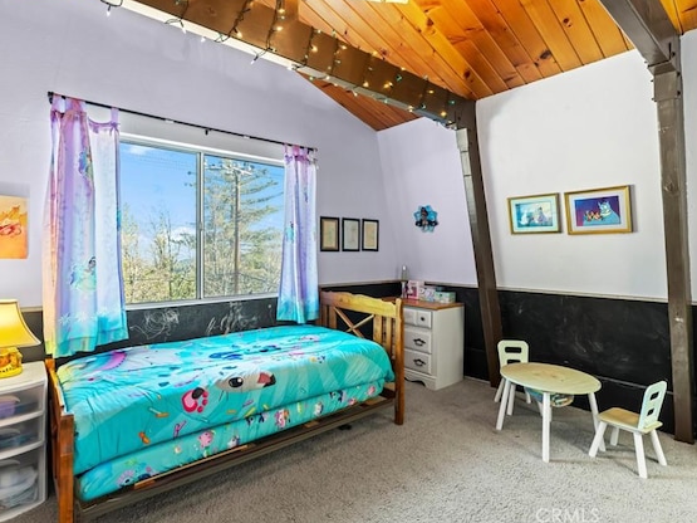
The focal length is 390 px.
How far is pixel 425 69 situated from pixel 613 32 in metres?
1.15

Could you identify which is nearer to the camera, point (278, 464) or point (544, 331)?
point (278, 464)

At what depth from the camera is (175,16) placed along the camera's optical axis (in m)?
1.72

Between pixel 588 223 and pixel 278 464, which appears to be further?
pixel 588 223

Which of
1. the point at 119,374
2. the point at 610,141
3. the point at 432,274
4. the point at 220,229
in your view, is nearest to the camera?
the point at 119,374

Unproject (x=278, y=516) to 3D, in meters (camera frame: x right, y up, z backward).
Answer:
(-0.34, -1.24, -1.90)

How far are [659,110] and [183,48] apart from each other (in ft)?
10.4

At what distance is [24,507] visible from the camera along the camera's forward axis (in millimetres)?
1888

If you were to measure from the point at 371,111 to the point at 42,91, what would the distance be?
8.37 ft

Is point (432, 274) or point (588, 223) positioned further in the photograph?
point (432, 274)

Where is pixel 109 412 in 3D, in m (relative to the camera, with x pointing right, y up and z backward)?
(-1.08, -0.69, -1.75)

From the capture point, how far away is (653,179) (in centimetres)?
257

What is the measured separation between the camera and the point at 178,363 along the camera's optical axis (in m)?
2.34

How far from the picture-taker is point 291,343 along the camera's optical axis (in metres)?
2.87

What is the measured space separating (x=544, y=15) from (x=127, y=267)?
3.12 meters

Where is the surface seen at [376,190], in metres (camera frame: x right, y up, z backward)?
(0.30, 0.77, -4.22)

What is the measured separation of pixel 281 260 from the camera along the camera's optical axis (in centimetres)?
344

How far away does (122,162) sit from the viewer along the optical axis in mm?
2709

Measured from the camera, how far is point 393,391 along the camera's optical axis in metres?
3.01

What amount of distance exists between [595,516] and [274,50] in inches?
112

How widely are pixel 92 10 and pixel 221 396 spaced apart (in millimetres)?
2548

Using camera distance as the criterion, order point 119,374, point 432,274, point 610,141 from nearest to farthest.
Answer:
point 119,374 → point 610,141 → point 432,274

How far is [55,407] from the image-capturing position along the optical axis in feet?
6.29
